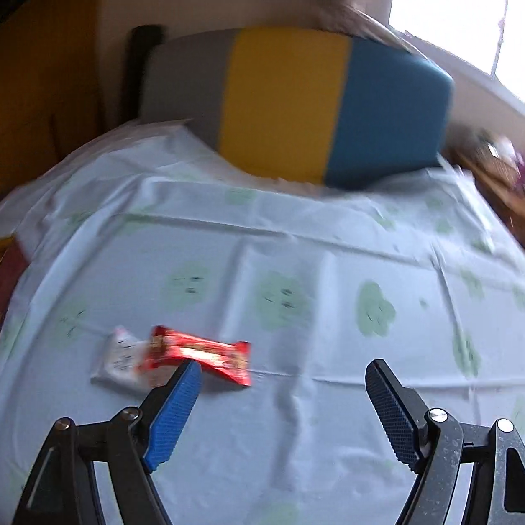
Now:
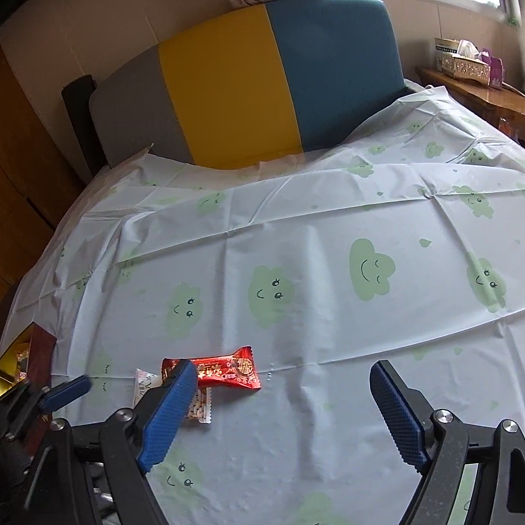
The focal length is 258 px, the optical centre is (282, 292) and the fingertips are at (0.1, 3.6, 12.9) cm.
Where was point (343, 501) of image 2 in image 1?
[310, 516]
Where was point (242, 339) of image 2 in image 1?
[241, 333]
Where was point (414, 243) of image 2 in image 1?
[415, 301]
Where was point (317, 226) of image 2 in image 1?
[336, 255]
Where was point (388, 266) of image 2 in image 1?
[390, 312]
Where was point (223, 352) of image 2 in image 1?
[219, 340]
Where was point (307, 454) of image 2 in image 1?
[283, 462]
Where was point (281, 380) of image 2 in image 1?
[272, 384]
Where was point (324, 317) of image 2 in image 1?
[326, 338]
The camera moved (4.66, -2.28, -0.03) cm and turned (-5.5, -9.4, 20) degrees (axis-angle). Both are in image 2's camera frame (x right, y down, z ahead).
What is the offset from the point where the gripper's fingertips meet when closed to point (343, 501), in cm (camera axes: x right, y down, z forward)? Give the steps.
Match in image 1: (310, 516)
Lens distortion: too large to triangulate
Estimated depth ≈ 13.2 cm
Right of the camera ≈ 4.3 cm
Down from the camera ≈ 14.6 cm
Offset = (right, down, depth) - fingertips = (4.3, 14.6, 13.2) - (0.1, 3.6, 12.9) = (4.2, 11.0, 0.3) cm
Would closing now pinch that exact spot? no
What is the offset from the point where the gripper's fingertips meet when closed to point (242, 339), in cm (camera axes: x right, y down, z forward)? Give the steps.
Match in image 1: (241, 333)
Lens distortion: small
Without the rotation = (241, 333) rotated by (5.5, 9.4, -20) degrees = (295, 312)
Shift in x = 295 - 242 = 53 px
Pixels from centre = 295 - 282 = 13 px
Depth = (focal length × move right - pixels from centre × move ahead) / shift = (258 × 4.66 - 13 × (-0.03)) / 53 = (1202.28 - (-0.39)) / 53 = 1202.67 / 53 = 22.7 cm
Right of the camera ≈ -3.6 cm
Down from the camera ≈ 4.3 cm
Offset = (right, down, depth) - fingertips = (-3.6, 4.3, 22.7) - (0.1, 3.6, 12.9) = (-3.7, 0.7, 9.8) cm
Would closing now pinch that exact spot? no
